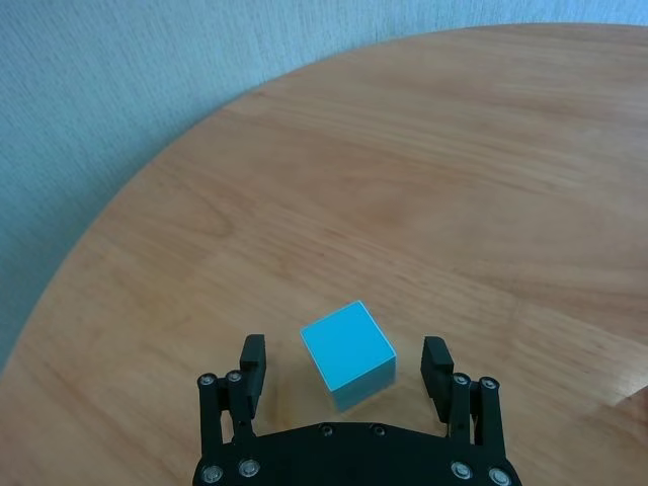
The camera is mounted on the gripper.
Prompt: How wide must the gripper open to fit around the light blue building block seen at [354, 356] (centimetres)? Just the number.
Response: 3.0

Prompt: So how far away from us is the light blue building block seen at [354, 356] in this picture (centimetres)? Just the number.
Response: 16.0

